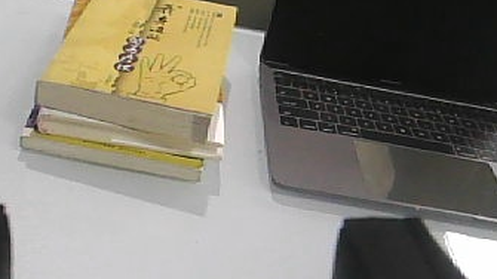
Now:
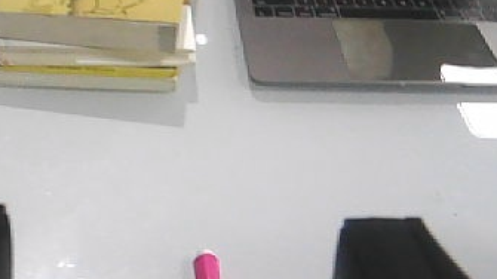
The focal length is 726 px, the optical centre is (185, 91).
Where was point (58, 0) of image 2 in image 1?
[104, 79]
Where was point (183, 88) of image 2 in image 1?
[207, 180]
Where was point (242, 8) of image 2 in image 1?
[269, 115]
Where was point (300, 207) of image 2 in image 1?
out of view
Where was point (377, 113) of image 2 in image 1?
hidden
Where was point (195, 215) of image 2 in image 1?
out of view
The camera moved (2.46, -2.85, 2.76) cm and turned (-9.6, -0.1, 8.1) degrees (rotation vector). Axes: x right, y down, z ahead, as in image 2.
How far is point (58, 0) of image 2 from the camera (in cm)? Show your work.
Match in image 1: (104, 79)
Lens distortion: small
Corrected for the turn = (104, 79) rotated by (9.6, 0.1, -8.1) degrees = (94, -32)
Parallax in x = 94 - 58 = 36 px
Pixels from centre = 94 - 185 = -91 px
Depth = (focal length * move right - pixels from centre * move ahead) / parallax = (726 * 2.46 - (-91) * 2.76) / 36 = (1785.96 - (-251.16)) / 36 = 2037.12 / 36 = 56.6 cm
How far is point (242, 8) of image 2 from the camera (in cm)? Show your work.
Match in image 1: (269, 115)
Lens distortion: small
Corrected for the turn = (269, 115) rotated by (9.6, 0.1, -8.1) degrees = (265, -19)
Parallax in y = -19 - 8 = -27 px
Pixels from centre = -19 - 91 = -110 px
Depth = (focal length * move down - pixels from centre * move ahead) / parallax = (726 * (-2.85) - (-110) * 2.76) / (-27) = (-2069.1 - (-303.6)) / (-27) = -1765.5 / (-27) = 65.4 cm
